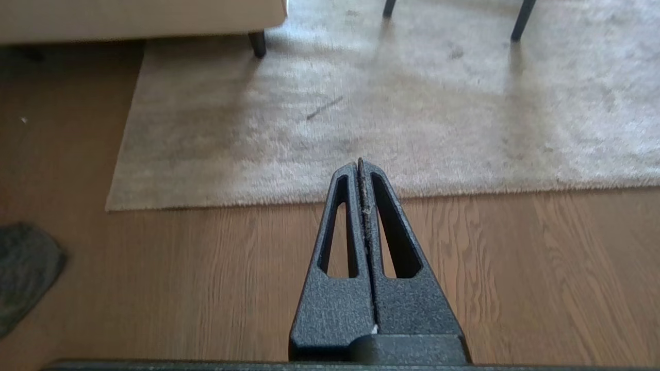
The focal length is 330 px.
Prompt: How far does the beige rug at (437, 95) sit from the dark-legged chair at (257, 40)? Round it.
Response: 20 inches

